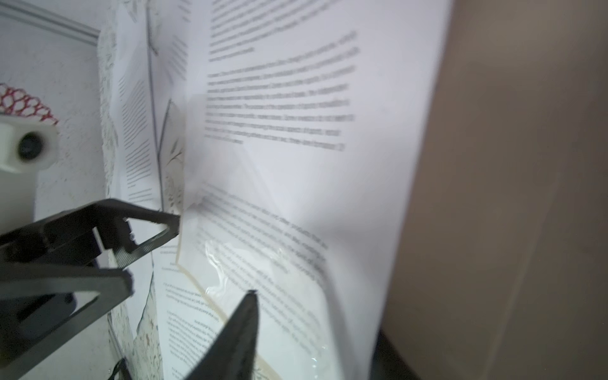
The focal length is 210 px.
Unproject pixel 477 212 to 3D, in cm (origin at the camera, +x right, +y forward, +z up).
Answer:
(5.5, 6.7, -0.8)

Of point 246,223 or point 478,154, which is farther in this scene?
point 246,223

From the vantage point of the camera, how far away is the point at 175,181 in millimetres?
233

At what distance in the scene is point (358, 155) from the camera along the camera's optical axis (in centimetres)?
9.1

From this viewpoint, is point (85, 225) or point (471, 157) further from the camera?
point (85, 225)

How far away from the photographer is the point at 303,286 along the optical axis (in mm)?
116

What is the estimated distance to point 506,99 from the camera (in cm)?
6.1

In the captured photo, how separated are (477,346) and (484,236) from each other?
34mm

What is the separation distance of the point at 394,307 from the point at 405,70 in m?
0.085

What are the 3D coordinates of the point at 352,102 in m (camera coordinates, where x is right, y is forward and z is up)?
(0.021, 0.091, 0.033)

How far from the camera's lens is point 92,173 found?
1.977 ft

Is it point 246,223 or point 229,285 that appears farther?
point 229,285

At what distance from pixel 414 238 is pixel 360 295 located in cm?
3.5

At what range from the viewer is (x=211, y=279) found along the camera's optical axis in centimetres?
18.4

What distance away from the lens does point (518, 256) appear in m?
0.061

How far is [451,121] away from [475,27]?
0.086ft

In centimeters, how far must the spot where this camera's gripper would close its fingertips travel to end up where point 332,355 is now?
3.5

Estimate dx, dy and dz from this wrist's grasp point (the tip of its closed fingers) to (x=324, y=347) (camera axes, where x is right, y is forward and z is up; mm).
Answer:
(12, 14, -27)

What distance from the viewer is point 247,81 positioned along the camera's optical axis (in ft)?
0.454

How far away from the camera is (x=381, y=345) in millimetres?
71

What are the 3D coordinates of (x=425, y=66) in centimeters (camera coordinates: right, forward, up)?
(4.2, 7.3, 3.8)

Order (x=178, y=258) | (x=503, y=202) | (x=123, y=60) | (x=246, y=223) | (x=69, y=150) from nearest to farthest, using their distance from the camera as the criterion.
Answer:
(x=503, y=202) → (x=246, y=223) → (x=178, y=258) → (x=123, y=60) → (x=69, y=150)

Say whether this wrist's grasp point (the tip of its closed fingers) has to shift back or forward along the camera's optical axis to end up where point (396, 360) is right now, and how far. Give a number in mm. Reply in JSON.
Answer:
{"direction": "back", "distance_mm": 30}

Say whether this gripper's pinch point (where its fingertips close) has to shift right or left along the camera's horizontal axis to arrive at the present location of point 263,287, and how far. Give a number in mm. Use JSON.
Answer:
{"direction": "left", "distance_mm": 24}

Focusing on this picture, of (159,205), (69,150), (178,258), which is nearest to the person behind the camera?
(178,258)

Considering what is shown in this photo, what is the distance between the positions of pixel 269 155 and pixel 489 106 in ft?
0.326

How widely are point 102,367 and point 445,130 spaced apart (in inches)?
39.26
